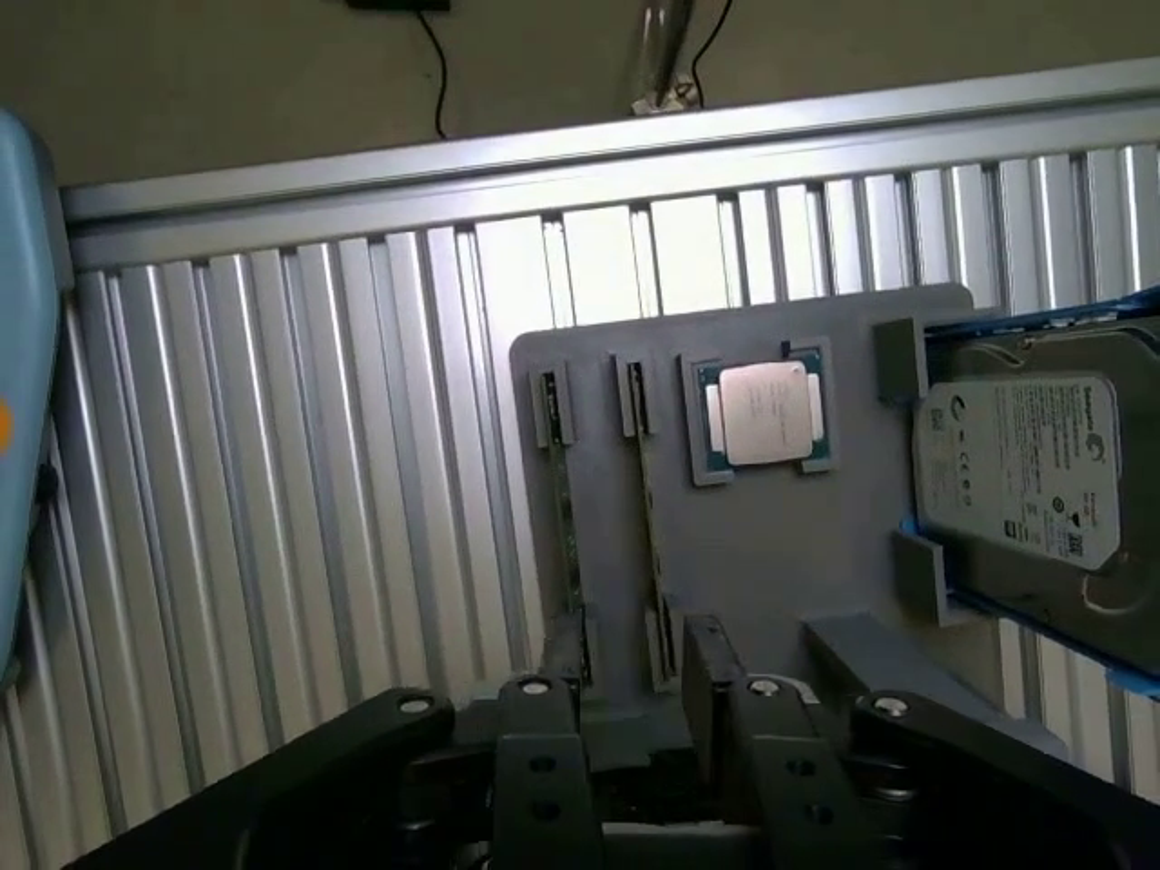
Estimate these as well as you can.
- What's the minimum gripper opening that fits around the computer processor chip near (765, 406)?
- about 3.8 centimetres
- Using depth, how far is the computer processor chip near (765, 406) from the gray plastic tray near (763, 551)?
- about 6.7 centimetres
